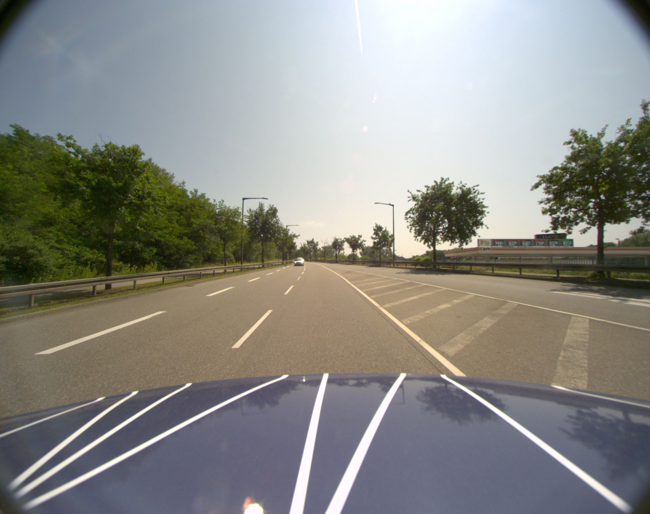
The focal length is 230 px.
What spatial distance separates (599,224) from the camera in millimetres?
10879

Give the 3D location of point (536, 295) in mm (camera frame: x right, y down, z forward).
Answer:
(8208, 1378, 8900)

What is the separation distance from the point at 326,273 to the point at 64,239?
1952 centimetres

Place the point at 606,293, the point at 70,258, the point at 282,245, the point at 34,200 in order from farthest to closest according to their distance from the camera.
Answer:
the point at 282,245 > the point at 70,258 > the point at 34,200 > the point at 606,293

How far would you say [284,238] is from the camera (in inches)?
1727

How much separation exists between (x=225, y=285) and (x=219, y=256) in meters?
23.9

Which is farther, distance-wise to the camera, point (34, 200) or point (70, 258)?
point (70, 258)

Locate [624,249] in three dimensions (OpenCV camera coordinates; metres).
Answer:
(37.39, -1.22, 28.66)

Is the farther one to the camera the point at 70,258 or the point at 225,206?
the point at 225,206

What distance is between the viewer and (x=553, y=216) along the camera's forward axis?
44.1ft

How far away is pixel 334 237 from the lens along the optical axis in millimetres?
59689

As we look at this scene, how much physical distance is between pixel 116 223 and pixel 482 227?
2738cm

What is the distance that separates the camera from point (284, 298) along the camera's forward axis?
31.3 feet

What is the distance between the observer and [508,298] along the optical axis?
8.26 metres

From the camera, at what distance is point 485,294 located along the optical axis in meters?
9.25

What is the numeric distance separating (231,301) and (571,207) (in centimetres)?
1661

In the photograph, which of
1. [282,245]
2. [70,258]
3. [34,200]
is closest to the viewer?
[34,200]

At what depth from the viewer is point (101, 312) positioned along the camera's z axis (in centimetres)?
767

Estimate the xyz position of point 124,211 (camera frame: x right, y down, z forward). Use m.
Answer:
(-10.82, -2.59, 12.23)

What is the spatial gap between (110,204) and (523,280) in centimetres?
2164

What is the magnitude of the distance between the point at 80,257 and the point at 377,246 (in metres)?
33.1

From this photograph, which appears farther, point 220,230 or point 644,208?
point 220,230

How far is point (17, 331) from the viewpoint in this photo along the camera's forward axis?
585 centimetres
